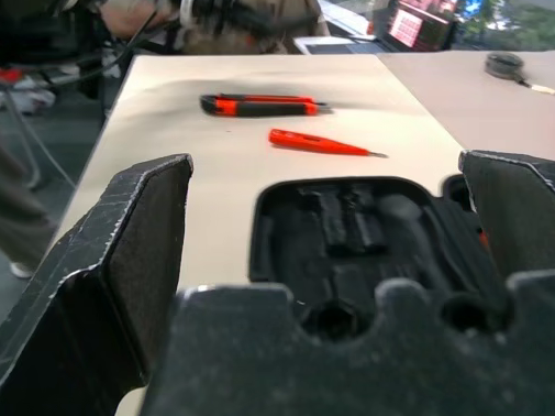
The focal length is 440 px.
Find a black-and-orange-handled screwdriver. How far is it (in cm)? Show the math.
Location: (289, 140)
Edge pixels: (269, 136), (387, 156)
Apparent size = sqrt((387 - 269)^2 + (156 - 136)^2) = 120 px
Real size: about 12.3 cm
Distance = focal length * real size / apparent size = 440 * 12.3 / 120 = 45.1 cm
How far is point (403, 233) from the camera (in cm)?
31.8
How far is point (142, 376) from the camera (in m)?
0.07
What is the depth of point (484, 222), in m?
0.09
